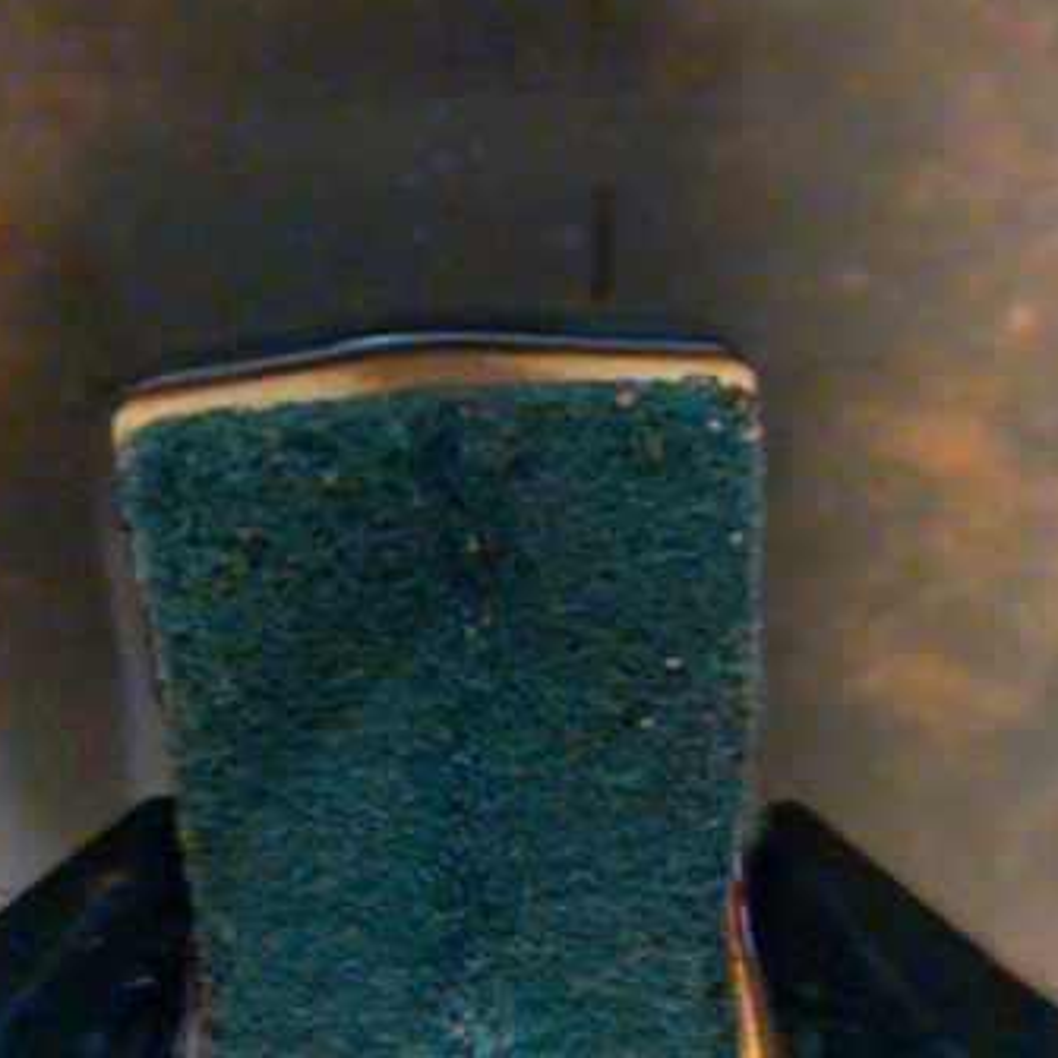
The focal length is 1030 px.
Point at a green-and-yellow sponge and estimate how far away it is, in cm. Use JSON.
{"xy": [450, 709], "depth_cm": 7.9}
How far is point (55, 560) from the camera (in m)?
0.102
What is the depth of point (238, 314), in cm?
10.1
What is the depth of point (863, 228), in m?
0.103
